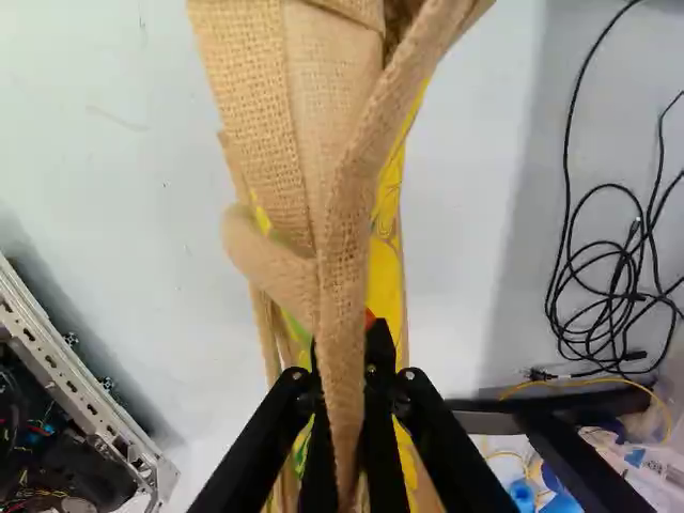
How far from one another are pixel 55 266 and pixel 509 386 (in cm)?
94.6

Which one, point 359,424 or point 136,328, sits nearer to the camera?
point 359,424

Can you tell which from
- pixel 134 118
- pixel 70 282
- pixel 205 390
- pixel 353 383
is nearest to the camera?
pixel 353 383

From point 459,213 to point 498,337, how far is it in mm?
300

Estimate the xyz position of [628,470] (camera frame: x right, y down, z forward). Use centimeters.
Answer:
(59.7, 43.7, 51.2)

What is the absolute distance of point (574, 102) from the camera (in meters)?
0.436

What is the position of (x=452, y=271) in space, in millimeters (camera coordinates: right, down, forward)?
(202, 10, 508)

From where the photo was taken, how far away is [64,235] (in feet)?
1.349

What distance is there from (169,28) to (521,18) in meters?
0.534

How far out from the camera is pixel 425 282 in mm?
508

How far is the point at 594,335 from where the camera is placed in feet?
1.925

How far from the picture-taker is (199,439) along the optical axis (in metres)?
0.556

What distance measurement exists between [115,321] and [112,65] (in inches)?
16.25

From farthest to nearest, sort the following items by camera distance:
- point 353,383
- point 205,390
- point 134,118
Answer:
1. point 205,390
2. point 134,118
3. point 353,383

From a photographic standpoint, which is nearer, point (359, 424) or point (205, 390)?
point (359, 424)

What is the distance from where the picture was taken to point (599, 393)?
0.626 metres

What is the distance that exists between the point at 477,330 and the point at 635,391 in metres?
0.506

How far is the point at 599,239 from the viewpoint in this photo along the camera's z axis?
1.708 ft

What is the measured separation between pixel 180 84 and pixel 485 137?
0.493 meters

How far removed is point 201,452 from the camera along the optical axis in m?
0.567

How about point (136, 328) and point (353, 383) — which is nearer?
point (353, 383)

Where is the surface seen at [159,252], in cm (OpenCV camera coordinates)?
(-32.6, -2.4, 43.5)

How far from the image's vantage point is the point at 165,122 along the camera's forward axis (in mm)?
382
